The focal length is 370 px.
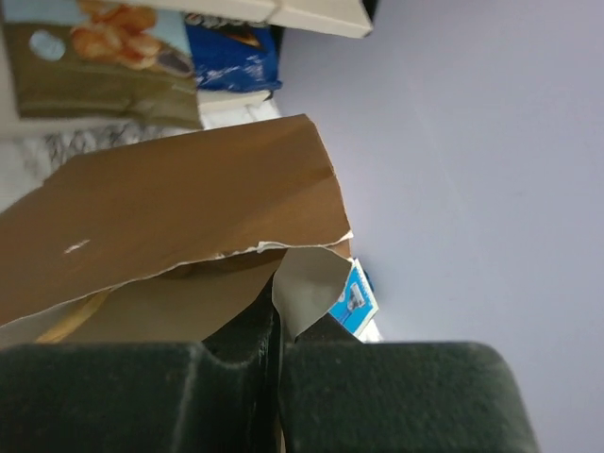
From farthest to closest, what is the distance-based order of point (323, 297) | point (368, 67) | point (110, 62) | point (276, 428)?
point (368, 67)
point (110, 62)
point (323, 297)
point (276, 428)

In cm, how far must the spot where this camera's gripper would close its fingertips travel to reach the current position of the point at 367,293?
58.9

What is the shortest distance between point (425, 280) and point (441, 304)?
0.176 ft

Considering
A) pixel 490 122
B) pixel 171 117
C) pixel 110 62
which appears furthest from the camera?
pixel 490 122

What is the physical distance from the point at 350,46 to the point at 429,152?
0.214 meters

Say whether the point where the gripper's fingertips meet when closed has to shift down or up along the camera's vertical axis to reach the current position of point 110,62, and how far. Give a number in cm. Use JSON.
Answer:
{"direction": "up", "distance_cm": 19.7}

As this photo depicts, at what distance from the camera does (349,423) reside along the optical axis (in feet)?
0.097

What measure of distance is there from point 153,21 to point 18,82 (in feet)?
0.549

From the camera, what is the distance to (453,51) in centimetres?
52.9

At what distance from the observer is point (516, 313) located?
0.619 m

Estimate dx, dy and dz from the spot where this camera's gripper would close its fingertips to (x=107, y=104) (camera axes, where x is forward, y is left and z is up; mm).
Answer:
(235, 200, 149)

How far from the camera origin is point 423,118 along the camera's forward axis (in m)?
0.582

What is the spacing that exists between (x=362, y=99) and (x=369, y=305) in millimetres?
374

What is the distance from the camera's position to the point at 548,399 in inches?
25.42

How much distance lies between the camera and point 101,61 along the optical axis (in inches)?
15.24

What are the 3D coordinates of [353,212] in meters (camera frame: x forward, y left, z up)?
(0.705, -0.093, 0.030)

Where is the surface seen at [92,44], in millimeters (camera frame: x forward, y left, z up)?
(384, 222, 193)

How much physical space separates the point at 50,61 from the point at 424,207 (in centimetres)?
54.5

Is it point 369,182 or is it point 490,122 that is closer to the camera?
point 490,122

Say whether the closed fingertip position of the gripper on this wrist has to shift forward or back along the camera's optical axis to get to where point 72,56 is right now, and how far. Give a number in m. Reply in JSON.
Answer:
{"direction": "forward", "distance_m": 0.220}

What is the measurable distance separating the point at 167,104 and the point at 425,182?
41.3cm

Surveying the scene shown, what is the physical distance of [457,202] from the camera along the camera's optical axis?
23.71 inches

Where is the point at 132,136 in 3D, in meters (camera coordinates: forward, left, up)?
(0.446, 0.209, 0.112)

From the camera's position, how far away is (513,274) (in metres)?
0.598

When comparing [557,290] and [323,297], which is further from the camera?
[557,290]

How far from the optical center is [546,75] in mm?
484

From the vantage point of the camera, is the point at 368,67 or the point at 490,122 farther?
the point at 368,67
